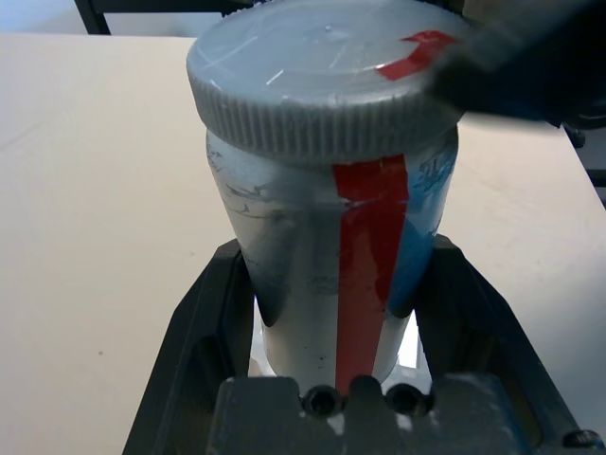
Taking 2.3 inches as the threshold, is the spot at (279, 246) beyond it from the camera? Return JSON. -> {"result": true}
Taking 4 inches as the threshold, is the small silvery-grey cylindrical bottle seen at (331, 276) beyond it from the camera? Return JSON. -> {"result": false}
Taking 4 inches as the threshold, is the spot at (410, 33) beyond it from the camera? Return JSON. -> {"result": false}
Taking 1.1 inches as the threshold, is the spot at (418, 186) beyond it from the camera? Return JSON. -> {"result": true}
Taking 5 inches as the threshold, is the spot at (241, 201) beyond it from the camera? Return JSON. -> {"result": false}
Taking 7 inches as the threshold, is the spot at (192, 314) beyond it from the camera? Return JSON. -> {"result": false}
